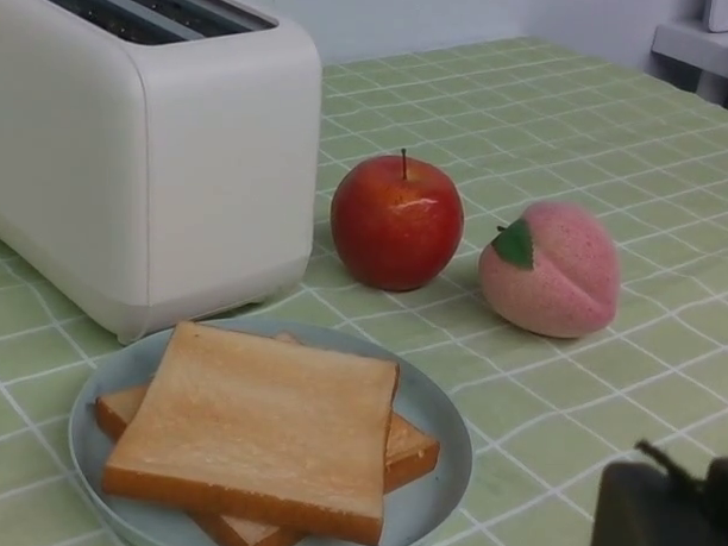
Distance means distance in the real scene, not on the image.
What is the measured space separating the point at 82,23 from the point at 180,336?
0.523ft

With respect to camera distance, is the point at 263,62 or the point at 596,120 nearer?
the point at 263,62

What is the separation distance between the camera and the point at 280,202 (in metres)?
0.566

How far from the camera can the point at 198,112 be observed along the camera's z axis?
0.503 meters

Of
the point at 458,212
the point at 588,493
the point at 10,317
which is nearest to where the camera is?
the point at 588,493

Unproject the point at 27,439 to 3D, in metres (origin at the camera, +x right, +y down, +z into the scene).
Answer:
(-0.156, 0.078, 0.489)

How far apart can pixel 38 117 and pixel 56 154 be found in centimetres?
2.3

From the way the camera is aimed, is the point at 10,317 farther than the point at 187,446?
Yes

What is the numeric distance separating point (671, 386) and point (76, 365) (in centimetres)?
32.4

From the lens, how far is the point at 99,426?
19.36 inches

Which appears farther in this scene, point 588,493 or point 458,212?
point 458,212

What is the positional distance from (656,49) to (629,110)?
0.414 metres

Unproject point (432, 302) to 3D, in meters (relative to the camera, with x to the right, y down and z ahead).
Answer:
(0.041, 0.018, 0.656)

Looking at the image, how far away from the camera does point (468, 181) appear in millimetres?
836

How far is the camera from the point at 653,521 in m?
0.104

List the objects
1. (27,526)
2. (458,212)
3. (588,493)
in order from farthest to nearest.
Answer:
(458,212)
(588,493)
(27,526)

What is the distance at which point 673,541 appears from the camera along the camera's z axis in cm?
10.1

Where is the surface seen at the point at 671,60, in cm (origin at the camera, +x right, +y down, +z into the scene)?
(39.2, -27.4, 142.3)

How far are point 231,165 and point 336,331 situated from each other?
112mm

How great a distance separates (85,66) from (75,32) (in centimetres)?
2.2

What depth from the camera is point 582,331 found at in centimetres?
61.9

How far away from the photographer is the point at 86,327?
579 millimetres

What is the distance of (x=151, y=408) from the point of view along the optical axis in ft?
1.532
